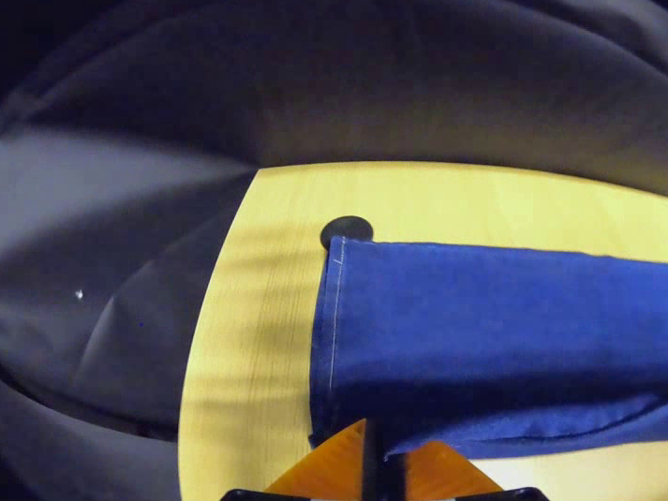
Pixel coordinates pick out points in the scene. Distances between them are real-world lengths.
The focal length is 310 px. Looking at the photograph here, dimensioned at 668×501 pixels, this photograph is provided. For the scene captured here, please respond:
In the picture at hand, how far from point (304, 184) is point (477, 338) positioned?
0.28 metres

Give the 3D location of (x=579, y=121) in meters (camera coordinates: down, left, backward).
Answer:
(-0.175, -0.250, -0.214)

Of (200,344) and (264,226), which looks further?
(264,226)

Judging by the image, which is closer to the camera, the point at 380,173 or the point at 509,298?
the point at 509,298

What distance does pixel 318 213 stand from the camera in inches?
13.59

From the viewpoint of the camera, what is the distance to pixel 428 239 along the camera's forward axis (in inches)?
11.77

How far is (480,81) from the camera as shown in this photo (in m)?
0.21

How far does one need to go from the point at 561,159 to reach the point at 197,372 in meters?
0.51

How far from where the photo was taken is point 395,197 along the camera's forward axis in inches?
13.45

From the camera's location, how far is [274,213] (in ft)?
1.18

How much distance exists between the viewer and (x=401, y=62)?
20.1 centimetres

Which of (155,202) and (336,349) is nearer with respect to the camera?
(336,349)

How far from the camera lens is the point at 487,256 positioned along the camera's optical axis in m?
0.27

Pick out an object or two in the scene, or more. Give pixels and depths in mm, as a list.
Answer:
- pale wood-grain tabletop (252,319): 278 mm

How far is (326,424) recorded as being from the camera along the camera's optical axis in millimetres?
191

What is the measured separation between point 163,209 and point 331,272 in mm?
271

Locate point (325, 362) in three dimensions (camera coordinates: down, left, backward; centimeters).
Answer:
(10.3, 0.9, -22.9)

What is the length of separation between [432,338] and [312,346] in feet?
0.33
